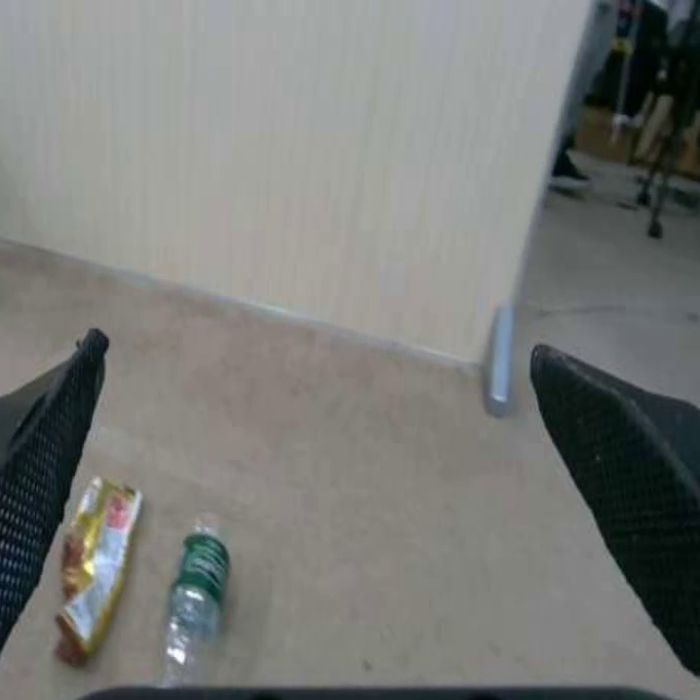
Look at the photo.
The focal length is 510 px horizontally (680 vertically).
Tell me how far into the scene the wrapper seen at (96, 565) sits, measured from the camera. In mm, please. about 579 mm
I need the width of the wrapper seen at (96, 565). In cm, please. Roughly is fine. about 7 cm
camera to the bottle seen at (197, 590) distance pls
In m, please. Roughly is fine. about 0.52 m
